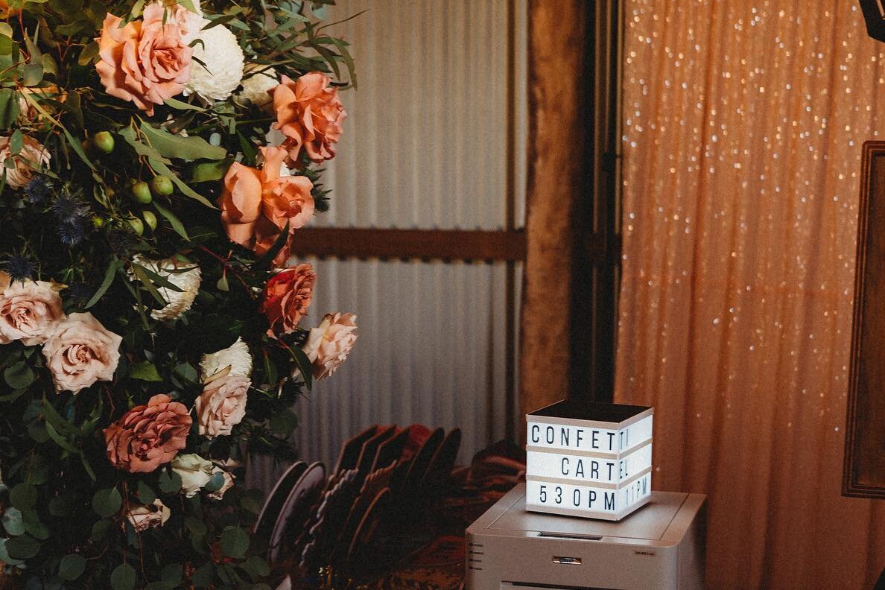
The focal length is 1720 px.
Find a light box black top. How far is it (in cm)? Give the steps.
Pixel: (591, 411)
Edges: (533, 411), (646, 412)
Size in pixels = √((646 − 533)² + (412 − 411)²) = 113 px
Actual size ≈ 15.8 cm
Depth = focal length × actual size ÷ size in pixels = 1720 × 15.8 ÷ 113 = 240.5 cm
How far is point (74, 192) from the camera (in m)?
1.883
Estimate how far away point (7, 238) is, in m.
1.895
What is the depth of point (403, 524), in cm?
279.1
